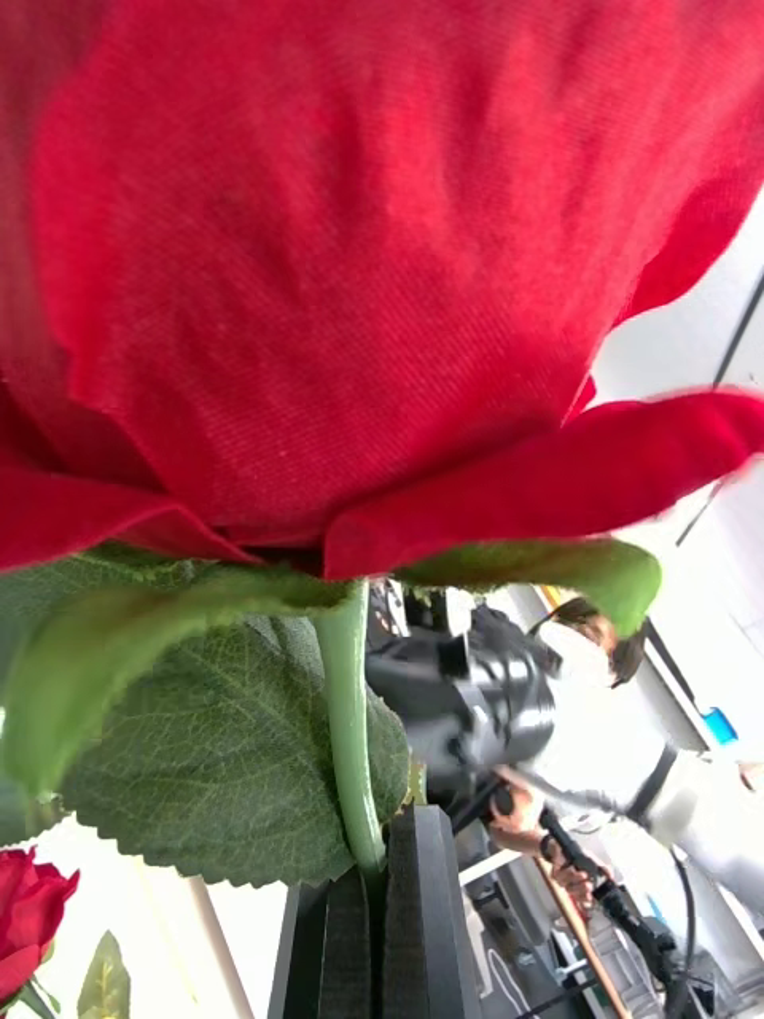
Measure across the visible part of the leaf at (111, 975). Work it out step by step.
Actual size ≈ 2.5 cm
Edge pixels: (86, 975), (128, 975)
Apparent size = 128 - 86 = 42 px
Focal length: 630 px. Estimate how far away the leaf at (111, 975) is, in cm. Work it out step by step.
Depth = focal length · actual size / apparent size = 630 · 2.5 / 42 = 37.5 cm
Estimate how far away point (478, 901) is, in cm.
331.2
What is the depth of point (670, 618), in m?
5.359
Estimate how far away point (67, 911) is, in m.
0.415
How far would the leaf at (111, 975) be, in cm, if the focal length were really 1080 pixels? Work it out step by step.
Depth = focal length · actual size / apparent size = 1080 · 2.5 / 42 = 64.3 cm
